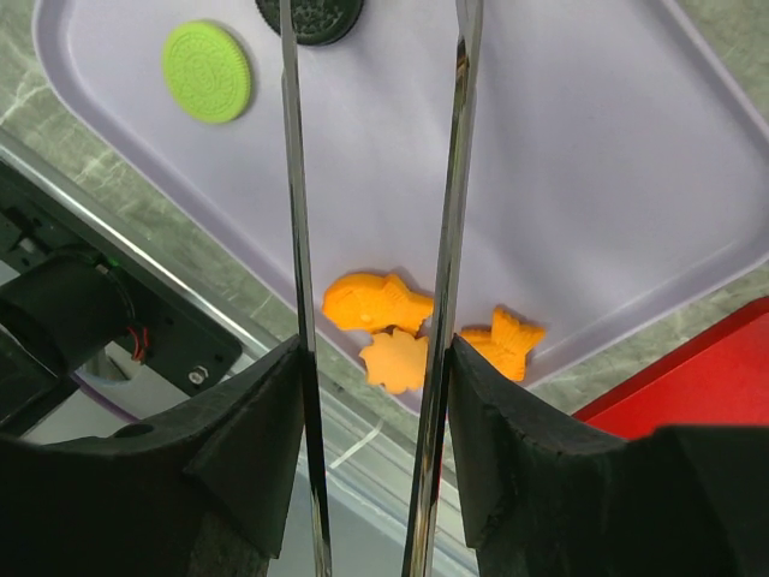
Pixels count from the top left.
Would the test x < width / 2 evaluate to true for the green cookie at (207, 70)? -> yes
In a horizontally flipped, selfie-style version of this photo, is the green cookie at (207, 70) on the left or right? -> right
